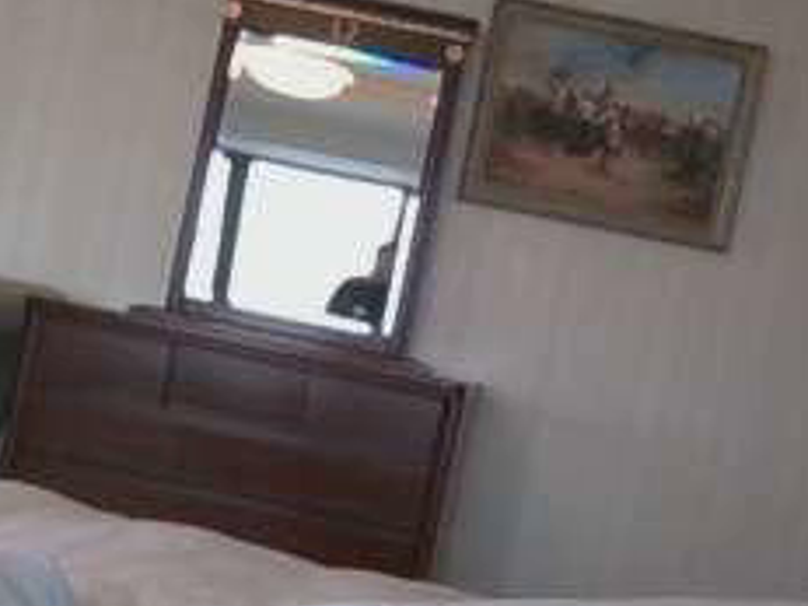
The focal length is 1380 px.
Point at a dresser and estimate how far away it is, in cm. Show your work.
Position in the image: (306, 450)
Opposite edges: (19, 393), (448, 478)
Apparent size = sqrt((448 - 19)^2 + (478 - 393)^2) = 437 px
True size: about 109.0 cm
Depth = focal length * true size / apparent size = 1380 * 109.0 / 437 = 344.2 cm
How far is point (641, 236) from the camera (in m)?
3.83
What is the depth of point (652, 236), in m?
3.83
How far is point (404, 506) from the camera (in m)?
3.40
